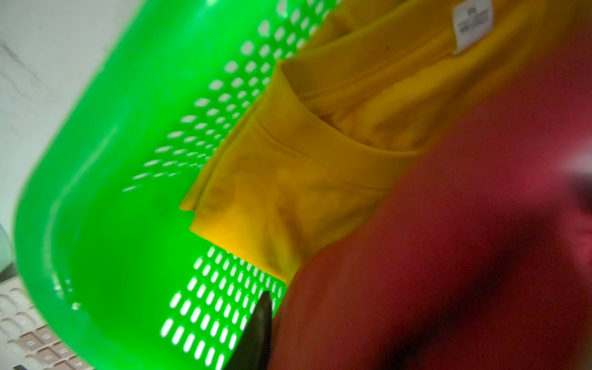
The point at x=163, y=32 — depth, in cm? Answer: Roughly 6.7 cm.
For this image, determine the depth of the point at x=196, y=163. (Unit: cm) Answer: About 12.5 cm.
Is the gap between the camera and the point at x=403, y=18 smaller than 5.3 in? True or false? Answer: true
